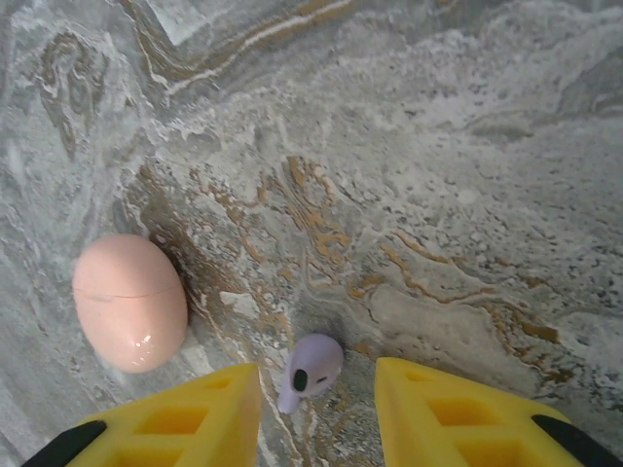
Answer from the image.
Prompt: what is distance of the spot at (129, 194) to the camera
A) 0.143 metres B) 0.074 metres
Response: A

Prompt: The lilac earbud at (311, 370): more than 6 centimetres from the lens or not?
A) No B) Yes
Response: B

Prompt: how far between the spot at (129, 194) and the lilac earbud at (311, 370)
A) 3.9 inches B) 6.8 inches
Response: A

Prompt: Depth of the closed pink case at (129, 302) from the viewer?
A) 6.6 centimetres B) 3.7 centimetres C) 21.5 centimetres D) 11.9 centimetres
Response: D

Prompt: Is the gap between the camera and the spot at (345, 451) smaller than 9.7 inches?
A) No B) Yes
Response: B

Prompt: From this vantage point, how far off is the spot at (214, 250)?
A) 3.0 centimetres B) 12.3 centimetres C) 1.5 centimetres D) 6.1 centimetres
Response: B

